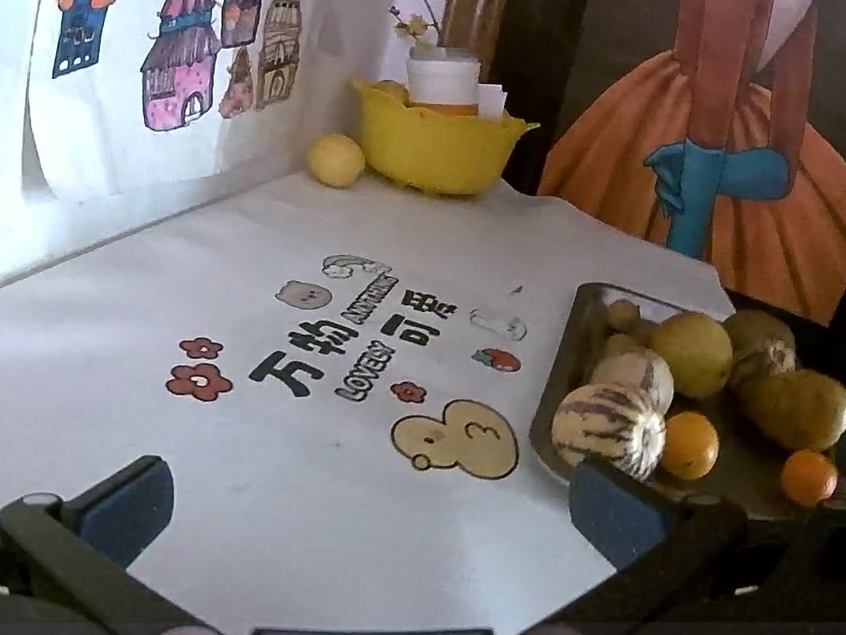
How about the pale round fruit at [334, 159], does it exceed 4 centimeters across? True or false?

true

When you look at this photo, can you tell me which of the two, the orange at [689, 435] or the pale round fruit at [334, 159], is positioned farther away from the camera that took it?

the pale round fruit

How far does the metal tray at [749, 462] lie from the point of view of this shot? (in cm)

about 31.2 centimeters

